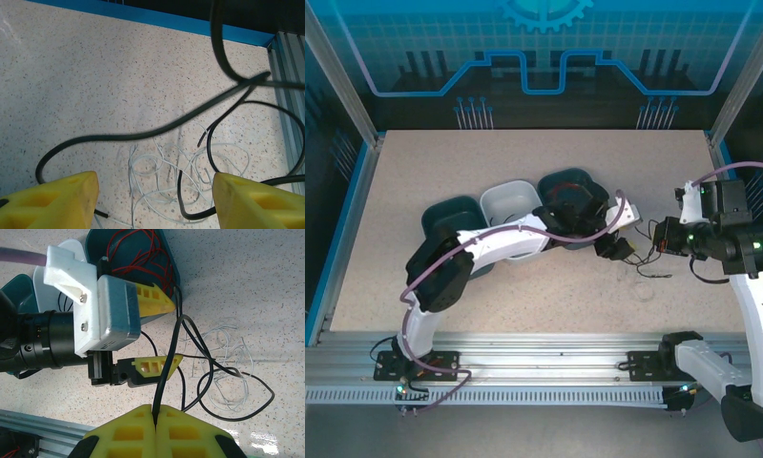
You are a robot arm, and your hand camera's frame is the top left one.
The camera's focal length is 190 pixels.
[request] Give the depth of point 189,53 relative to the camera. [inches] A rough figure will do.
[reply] Approximately 14 inches.
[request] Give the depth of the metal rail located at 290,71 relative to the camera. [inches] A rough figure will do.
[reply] Approximately 14 inches.
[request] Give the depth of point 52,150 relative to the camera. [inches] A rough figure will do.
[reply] Approximately 9 inches.
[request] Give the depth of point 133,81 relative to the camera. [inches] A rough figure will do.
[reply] Approximately 12 inches.
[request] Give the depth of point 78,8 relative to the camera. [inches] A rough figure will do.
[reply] Approximately 16 inches.
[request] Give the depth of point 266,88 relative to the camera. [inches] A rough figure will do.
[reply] Approximately 13 inches.
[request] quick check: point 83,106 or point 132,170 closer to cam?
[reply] Point 132,170 is closest.
